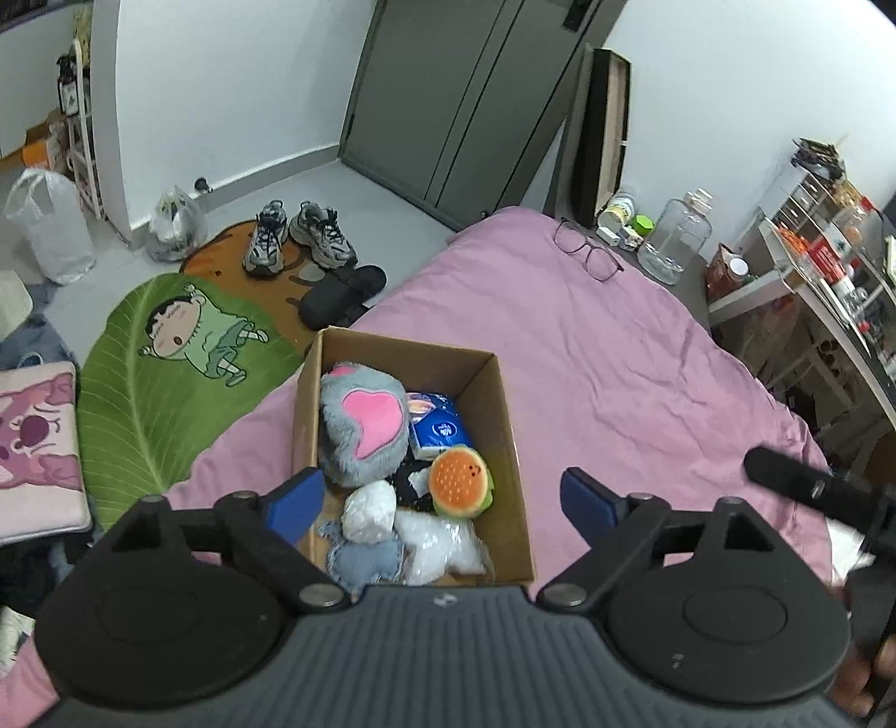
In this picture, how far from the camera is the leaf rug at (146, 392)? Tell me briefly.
The leaf rug at (146, 392) has a depth from the camera of 758 millimetres.

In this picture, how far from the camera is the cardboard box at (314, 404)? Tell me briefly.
The cardboard box at (314, 404) has a depth from the camera of 283 millimetres.

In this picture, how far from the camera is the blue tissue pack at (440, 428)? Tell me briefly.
The blue tissue pack at (440, 428) has a depth from the camera of 368 millimetres.

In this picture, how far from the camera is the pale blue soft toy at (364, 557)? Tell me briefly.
The pale blue soft toy at (364, 557) has a depth from the camera of 299 millimetres.

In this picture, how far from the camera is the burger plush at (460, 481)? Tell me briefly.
The burger plush at (460, 481) has a depth from the camera of 328 millimetres.

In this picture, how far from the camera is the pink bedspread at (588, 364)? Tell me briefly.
The pink bedspread at (588, 364) has a depth from the camera of 538 millimetres.

